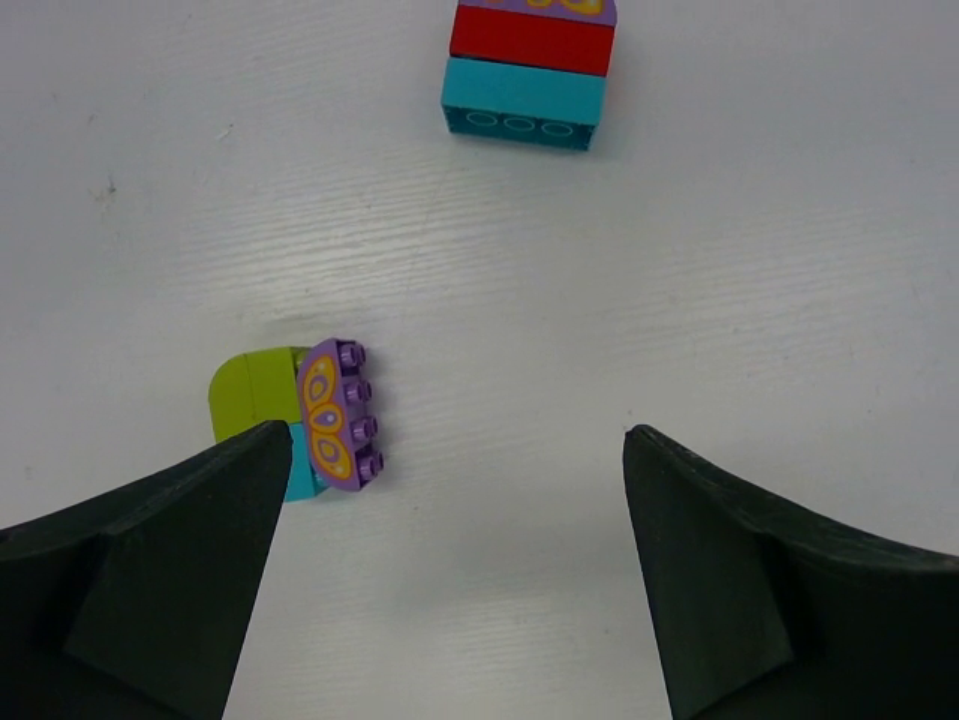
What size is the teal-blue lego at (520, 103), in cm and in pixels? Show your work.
Real size ≈ 6.3 cm
Edges: (444, 93), (601, 114)
Apparent size = sqrt((601 - 444)^2 + (114 - 93)^2) = 158 px
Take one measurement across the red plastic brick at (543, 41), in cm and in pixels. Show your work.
Real size ≈ 6.2 cm
Edges: (454, 30), (610, 50)
Apparent size = sqrt((610 - 454)^2 + (50 - 30)^2) = 157 px
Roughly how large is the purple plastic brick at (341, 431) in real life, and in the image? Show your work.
Real size ≈ 6.1 cm
Edges: (326, 341), (351, 491)
Apparent size = sqrt((351 - 326)^2 + (491 - 341)^2) = 152 px
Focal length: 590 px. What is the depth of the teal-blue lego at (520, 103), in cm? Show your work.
Distance = focal length * real size / apparent size = 590 * 6.3 / 158 = 23.5 cm
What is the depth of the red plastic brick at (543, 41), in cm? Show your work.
Distance = focal length * real size / apparent size = 590 * 6.2 / 157 = 23.3 cm
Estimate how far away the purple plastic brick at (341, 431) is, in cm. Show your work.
Distance = focal length * real size / apparent size = 590 * 6.1 / 152 = 23.7 cm
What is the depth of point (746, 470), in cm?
25.7
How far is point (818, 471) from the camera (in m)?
0.26
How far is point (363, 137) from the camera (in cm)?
26.4
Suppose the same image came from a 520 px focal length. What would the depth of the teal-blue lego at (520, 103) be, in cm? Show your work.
Distance = focal length * real size / apparent size = 520 * 6.3 / 158 = 20.7 cm
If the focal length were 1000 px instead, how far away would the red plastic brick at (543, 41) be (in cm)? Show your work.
Distance = focal length * real size / apparent size = 1000 * 6.2 / 157 = 39.5 cm
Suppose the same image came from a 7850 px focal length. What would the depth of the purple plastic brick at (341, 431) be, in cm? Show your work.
Distance = focal length * real size / apparent size = 7850 * 6.1 / 152 = 315.0 cm
